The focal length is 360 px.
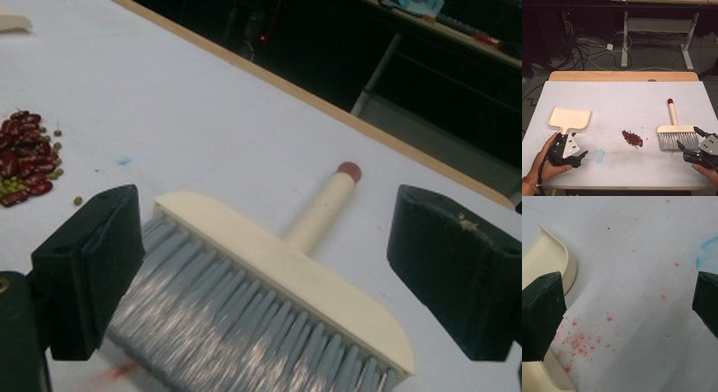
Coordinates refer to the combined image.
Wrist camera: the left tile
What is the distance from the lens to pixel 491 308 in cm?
7.1

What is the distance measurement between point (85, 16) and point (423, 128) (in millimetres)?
1507

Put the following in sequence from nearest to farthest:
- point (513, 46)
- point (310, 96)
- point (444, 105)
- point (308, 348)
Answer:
1. point (308, 348)
2. point (310, 96)
3. point (513, 46)
4. point (444, 105)

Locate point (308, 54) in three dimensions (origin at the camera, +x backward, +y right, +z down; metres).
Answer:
(-1.857, 0.247, -0.733)

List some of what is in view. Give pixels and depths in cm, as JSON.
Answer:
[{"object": "beans", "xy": [15, 160], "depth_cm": 21.1}]

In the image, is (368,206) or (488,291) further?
(368,206)

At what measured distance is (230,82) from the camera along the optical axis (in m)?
0.431

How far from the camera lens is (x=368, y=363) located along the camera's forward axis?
0.582ft

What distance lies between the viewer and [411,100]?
1.586m

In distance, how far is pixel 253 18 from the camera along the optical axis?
188.8 centimetres

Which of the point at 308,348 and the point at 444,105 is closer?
the point at 308,348

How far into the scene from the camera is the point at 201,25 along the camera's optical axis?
5.323 ft

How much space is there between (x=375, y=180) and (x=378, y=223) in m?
0.069

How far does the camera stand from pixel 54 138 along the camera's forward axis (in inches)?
9.69

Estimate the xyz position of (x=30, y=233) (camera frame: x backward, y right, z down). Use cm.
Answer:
(-18.3, -12.5, 2.0)

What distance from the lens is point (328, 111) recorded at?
20.10 inches

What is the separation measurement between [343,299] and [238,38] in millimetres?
1940

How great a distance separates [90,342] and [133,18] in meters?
0.534
